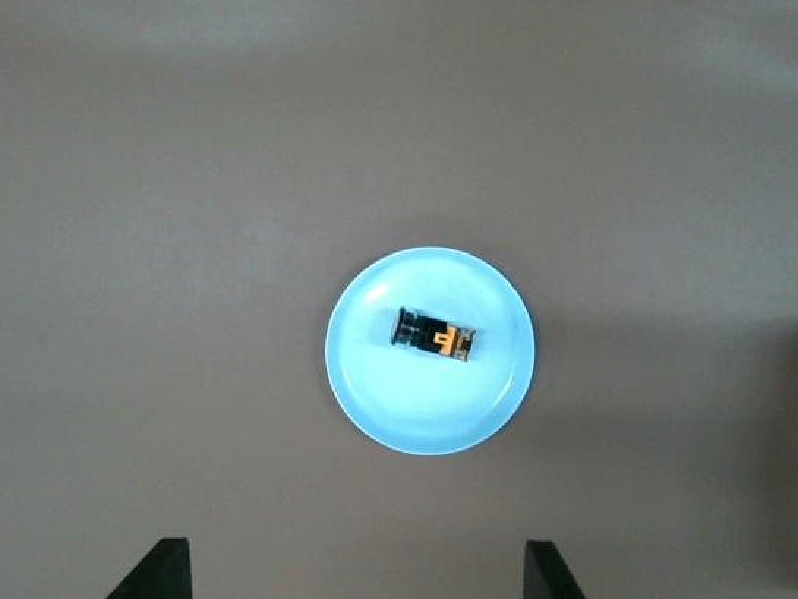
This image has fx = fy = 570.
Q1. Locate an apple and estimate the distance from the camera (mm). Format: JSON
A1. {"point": null, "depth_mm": null}

Q2. How far is the orange switch seen at 435,334 displaced sideways from the gripper fingers? Use mm. Format: JSON Positive means right.
A2. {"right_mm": 46}

Q3. Where in the image can you see the light blue plate? Format: JSON
A3. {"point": [425, 412]}

